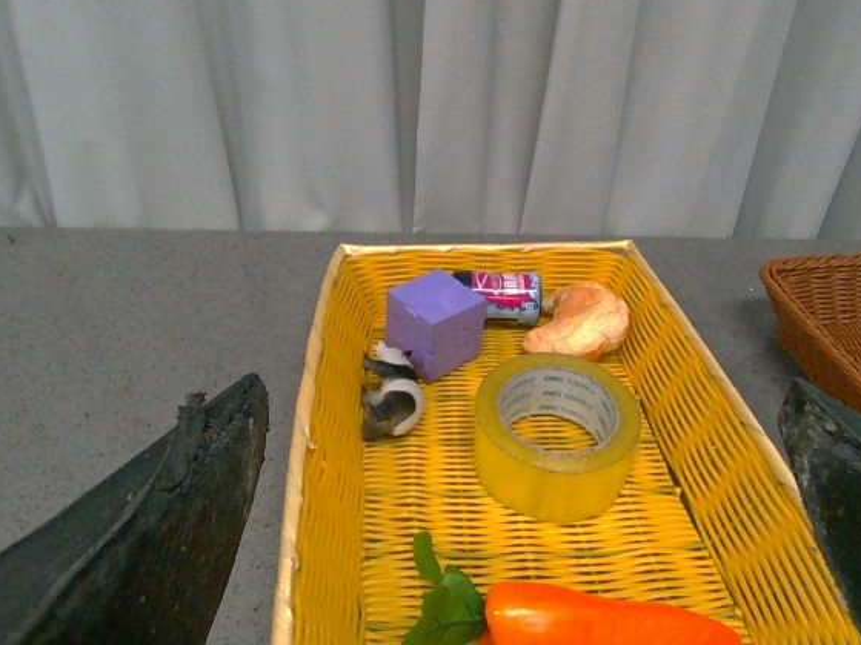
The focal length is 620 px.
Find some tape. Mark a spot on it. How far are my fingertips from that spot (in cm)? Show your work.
Where the fingertips would meet: at (524, 396), depth: about 10.2 cm
Tape: at (546, 484), depth: about 37.1 cm
Forward = object depth - fingertip depth = 37.1 - 10.2 = 26.9 cm
Right of the fingertips: about 4.1 cm
Down from the fingertips: about 10.2 cm
Distance = sqrt(forward^2 + right^2 + down^2) = sqrt(26.9^2 + 4.1^2 + 10.2^2) = 29.1 cm
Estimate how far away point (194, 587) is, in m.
0.078
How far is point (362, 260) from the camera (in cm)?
55.9
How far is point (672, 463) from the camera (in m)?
0.433
